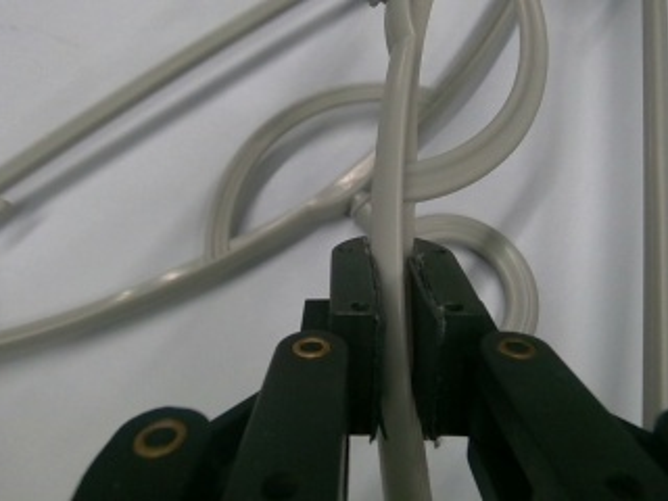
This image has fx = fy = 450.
Prompt: Depth reading at the surface at (239, 24)? A rough figure will do.
Response: 24 centimeters

Prompt: For this image, determine the depth of the surface at (581, 161). A rough figure will do.
Response: 19 centimeters

Prompt: how far away is the surface at (581, 161) from the surface at (652, 226)
A rough figure will do.
Response: 4 centimeters

Prompt: From this vantage point, how far off is the surface at (654, 213)? A rough figure will do.
Response: 18 centimeters

Prompt: depth from camera for the surface at (172, 387)
A rough figure will do.
Response: 16 centimeters

Prompt: how far the surface at (136, 276) from the surface at (172, 387)
A rough figure will do.
Response: 5 centimeters

Prompt: Could you estimate how far the surface at (652, 226) is from the camera? A rough figure will do.
Response: 17 centimeters

Prompt: I need to know: is the surface at (136, 276) over 9 centimeters from the camera? (yes/no)
Response: Yes

